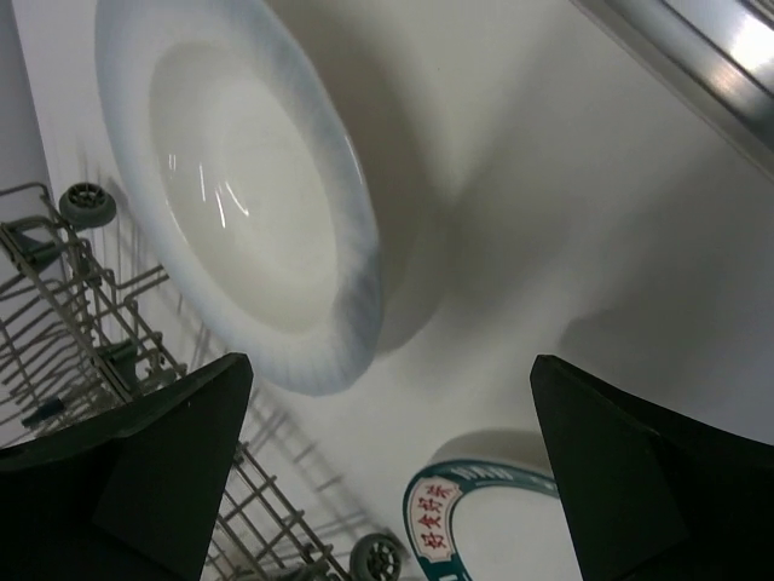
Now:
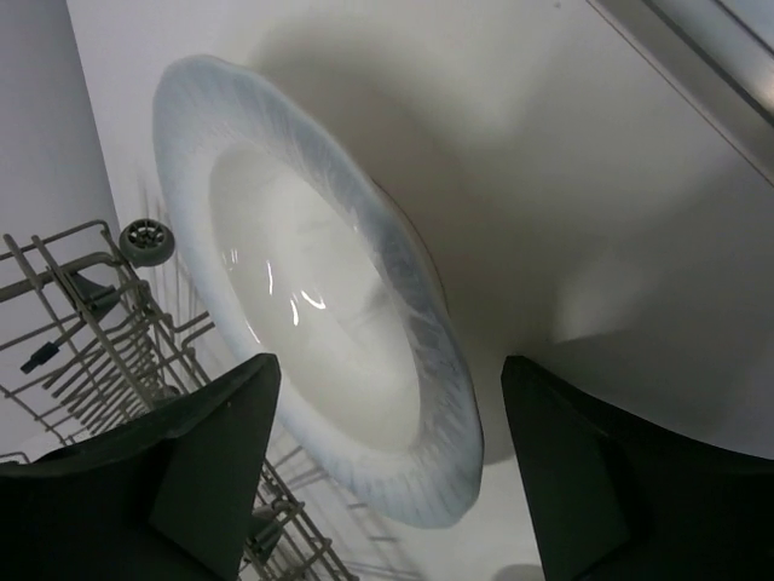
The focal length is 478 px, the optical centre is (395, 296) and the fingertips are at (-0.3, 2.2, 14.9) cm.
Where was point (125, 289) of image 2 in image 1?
[65, 247]
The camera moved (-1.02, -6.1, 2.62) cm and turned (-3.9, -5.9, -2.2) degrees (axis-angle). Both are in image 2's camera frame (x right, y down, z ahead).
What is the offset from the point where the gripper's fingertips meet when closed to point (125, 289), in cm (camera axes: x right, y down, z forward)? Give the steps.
In image 1: (65, 247)
Lens distortion: small
Corrected for the turn = (65, 247) rotated by (3.9, 5.9, 2.2) degrees = (133, 207)
Shift in y = 207 - 289 = -82 px
Pixels from centre = 207 - 296 = -89 px
Depth = (focal length * move down - pixels from centre * move ahead) / shift = (478 * (-6.1) - (-89) * 2.62) / (-82) = (-2915.8 - (-233.18)) / (-82) = -2682.62 / (-82) = 32.7 cm
Right of the camera ~ -18.7 cm
Down from the camera ~ -0.5 cm
From the fingertips = (right, down, depth) - fingertips = (-18.7, -0.5, 32.7) - (-0.3, 2.2, 14.9) = (-18.4, -2.7, 17.8) cm
Between the fingers? no
